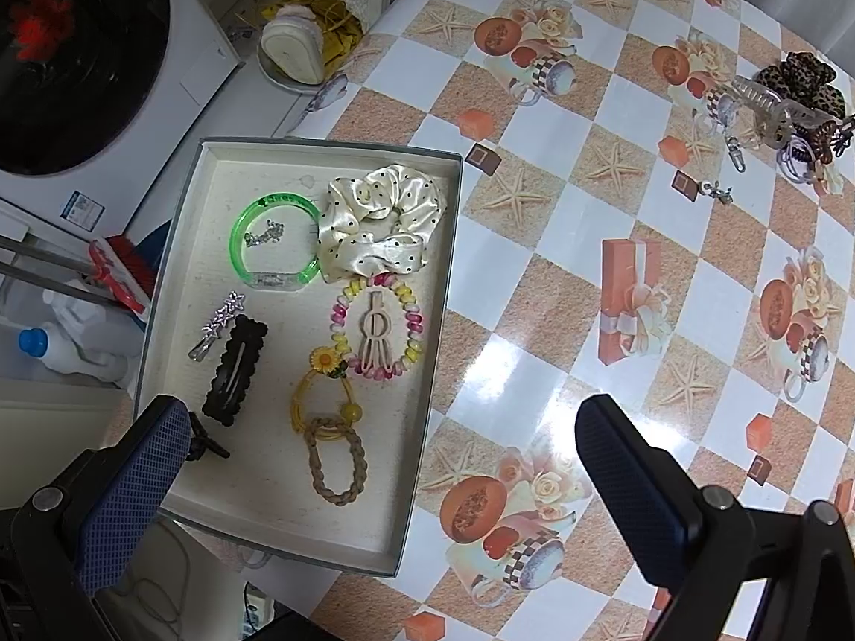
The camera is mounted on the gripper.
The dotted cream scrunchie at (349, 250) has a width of 0.085 m.
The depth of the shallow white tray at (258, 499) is 0.299 m.
